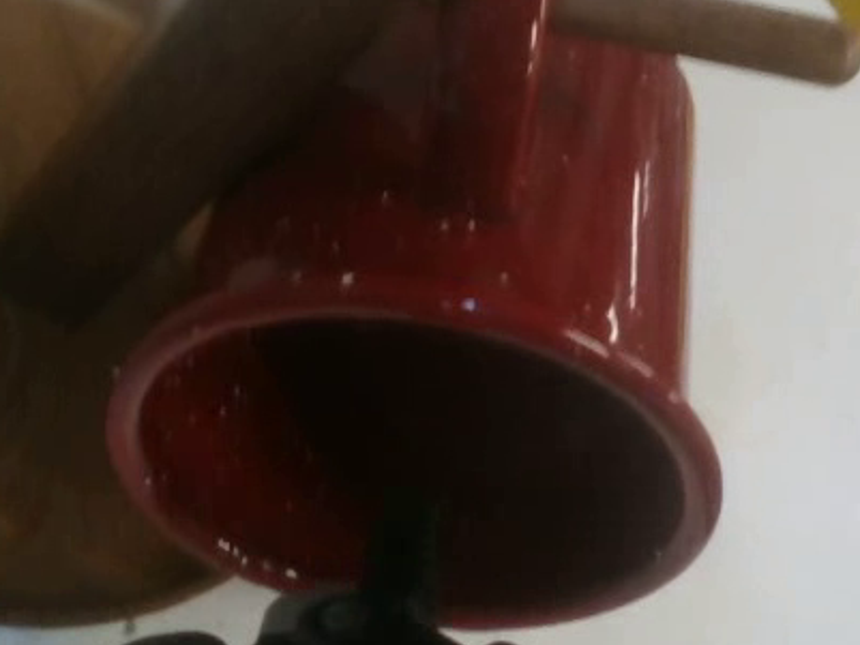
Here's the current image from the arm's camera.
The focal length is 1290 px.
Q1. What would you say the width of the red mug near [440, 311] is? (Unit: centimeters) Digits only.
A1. 11.4

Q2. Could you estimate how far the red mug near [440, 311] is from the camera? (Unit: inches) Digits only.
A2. 7.0

